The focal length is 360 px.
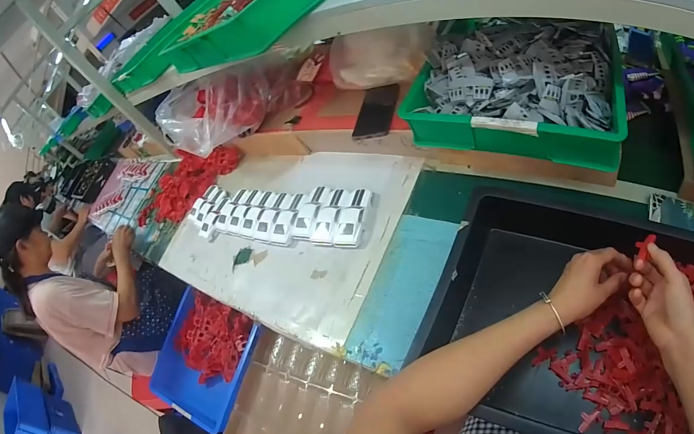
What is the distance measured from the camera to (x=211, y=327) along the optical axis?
101.1 cm

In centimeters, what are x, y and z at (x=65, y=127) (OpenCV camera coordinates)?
(-176.0, -61.4, 164.9)

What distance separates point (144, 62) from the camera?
0.784 metres

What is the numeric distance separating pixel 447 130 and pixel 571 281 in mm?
303

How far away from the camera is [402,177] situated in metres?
0.705

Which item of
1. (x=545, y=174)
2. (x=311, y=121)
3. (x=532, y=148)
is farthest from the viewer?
(x=311, y=121)

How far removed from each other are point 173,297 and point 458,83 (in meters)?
1.138

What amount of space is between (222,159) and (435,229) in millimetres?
694

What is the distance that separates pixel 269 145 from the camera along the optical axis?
0.968 meters

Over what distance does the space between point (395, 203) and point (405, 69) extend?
30.2cm

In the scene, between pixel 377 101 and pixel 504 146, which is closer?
pixel 504 146

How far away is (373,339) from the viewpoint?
53.9cm

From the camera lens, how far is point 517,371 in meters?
0.416

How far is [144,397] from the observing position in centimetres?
106.4

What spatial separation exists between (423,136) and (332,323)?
1.156 feet

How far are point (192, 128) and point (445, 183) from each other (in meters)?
0.627

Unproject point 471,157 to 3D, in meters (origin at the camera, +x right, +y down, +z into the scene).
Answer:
(0.236, -0.117, 0.644)

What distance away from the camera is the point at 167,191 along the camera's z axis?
1.049 m

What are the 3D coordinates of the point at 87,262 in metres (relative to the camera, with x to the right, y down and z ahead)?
(-1.451, 0.208, 1.574)

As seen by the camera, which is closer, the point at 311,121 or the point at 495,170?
the point at 495,170

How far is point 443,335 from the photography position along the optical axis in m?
0.503

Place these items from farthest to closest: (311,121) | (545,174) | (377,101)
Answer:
(311,121)
(377,101)
(545,174)

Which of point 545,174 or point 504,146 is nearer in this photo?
point 504,146
